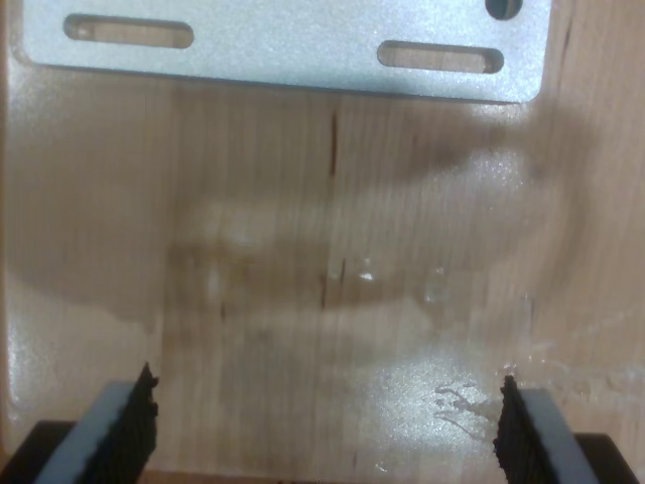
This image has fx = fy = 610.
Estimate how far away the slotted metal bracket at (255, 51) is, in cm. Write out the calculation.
Actual size ≈ 12.8 cm
Opposite edges: (24, 51), (544, 51)
Apparent size = 544 - 24 = 520 px
Distance from the camera = focal length · actual size / apparent size = 610 · 12.8 / 520 = 15.0 cm
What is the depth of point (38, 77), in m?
0.15
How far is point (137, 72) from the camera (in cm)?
15.3
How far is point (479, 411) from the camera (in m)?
0.18
